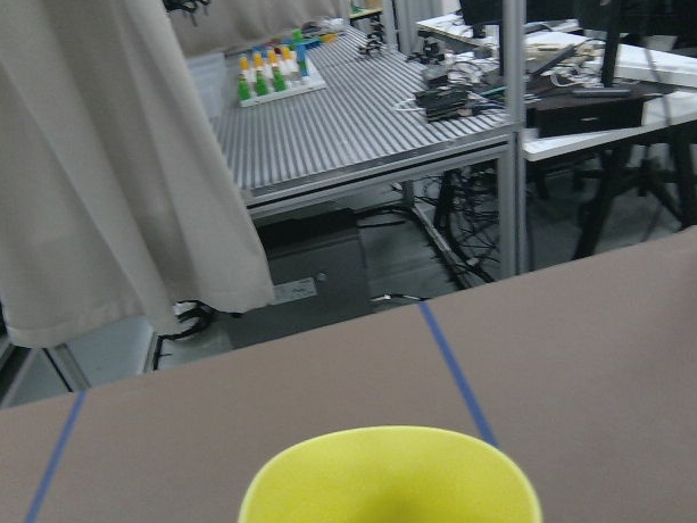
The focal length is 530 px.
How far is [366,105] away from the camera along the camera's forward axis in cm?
121.1

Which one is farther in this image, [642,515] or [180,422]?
[180,422]

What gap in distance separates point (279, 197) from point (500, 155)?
426mm

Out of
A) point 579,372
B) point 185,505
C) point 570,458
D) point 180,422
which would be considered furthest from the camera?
point 180,422

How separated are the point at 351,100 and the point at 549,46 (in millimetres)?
578

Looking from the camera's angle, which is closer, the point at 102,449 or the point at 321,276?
the point at 102,449

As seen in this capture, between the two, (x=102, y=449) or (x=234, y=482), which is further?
(x=102, y=449)

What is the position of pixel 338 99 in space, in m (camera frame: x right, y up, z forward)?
(-0.025, 0.397, 1.293)

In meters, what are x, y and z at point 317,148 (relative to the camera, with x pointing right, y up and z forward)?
(-0.062, 0.227, 1.058)

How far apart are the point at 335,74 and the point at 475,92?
0.507 m

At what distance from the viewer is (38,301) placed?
0.803 m

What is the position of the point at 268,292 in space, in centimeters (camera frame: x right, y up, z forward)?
(-12.7, -5.0, 84.3)

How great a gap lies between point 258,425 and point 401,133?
2.324 feet

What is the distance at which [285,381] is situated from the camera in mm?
544

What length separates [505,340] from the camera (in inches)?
21.08

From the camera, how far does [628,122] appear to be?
1.053 metres

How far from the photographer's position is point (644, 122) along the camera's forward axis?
3.482 feet

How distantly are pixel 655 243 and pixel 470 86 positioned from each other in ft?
2.085

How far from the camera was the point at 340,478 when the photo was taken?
157 mm

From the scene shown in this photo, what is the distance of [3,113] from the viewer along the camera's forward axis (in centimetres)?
67.8

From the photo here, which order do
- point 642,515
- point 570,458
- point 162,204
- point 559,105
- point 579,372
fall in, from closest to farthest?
point 642,515 → point 570,458 → point 579,372 → point 162,204 → point 559,105

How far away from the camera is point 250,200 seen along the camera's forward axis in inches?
37.47

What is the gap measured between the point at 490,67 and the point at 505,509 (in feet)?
4.041
